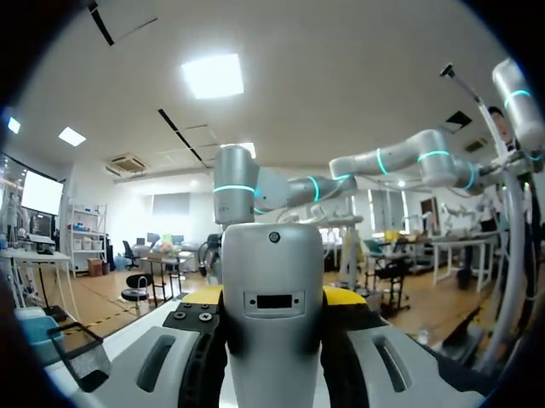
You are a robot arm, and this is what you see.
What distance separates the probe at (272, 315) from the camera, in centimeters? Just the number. 6.9
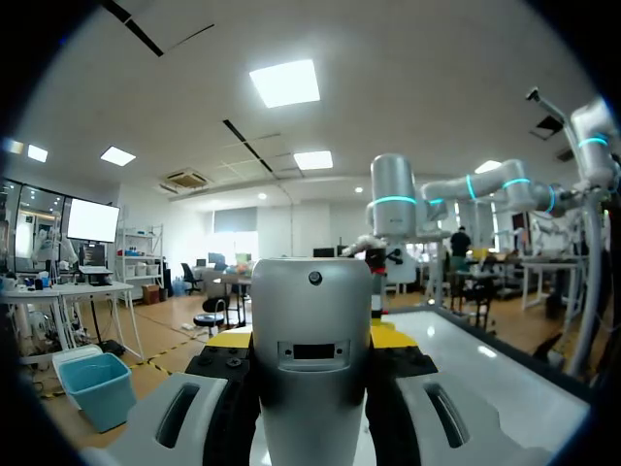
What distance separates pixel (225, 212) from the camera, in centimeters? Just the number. 526.5
